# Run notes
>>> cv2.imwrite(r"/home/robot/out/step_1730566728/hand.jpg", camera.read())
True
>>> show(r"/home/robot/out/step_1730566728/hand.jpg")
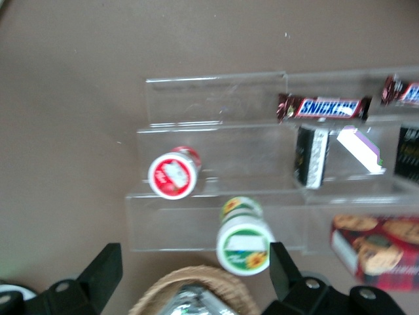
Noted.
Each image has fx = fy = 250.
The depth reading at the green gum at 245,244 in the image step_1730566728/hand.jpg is 0.233 meters.
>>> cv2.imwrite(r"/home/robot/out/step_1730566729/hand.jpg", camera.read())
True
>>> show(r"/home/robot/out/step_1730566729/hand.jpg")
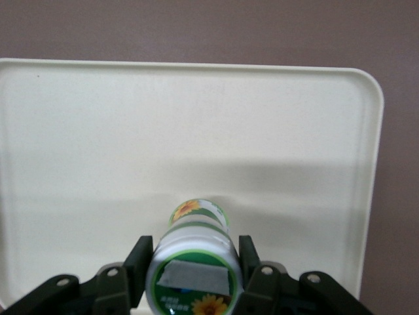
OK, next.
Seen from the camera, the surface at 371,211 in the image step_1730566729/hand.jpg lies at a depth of 0.260 meters.
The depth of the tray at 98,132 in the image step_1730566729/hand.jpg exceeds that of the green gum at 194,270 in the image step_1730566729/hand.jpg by 0.121 meters.
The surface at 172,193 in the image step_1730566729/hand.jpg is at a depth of 0.259 meters.
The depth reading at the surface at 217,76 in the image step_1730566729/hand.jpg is 0.241 meters.
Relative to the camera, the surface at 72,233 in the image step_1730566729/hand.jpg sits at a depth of 0.267 meters.
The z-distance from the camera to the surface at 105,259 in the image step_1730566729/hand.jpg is 0.270 meters.
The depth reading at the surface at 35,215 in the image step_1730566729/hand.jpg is 0.264 meters.
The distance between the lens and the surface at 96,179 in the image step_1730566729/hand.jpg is 0.258 meters.
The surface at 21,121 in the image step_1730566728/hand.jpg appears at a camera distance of 0.466 meters.
